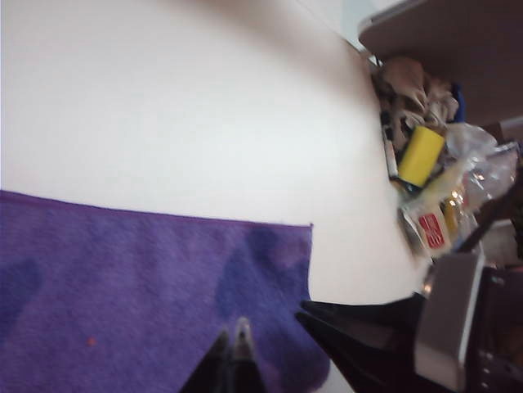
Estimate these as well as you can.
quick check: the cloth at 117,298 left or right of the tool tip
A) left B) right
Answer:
A
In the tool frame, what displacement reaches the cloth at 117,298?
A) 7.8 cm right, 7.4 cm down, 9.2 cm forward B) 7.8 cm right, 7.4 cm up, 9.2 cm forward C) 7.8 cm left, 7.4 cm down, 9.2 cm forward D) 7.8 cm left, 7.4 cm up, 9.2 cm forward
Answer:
C
